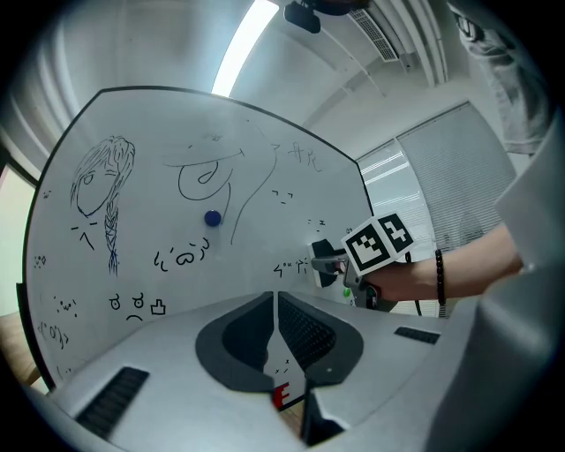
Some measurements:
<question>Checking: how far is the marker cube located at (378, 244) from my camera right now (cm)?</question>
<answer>15.2cm</answer>
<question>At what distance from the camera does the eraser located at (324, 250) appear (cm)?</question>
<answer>31.0cm</answer>
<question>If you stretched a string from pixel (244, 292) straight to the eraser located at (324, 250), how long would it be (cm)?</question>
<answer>20.2cm</answer>
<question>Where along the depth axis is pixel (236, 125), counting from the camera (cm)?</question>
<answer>30.8cm</answer>
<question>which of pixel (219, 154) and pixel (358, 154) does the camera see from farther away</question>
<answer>pixel (358, 154)</answer>
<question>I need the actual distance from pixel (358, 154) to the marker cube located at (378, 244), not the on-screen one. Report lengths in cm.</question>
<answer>215.2cm</answer>
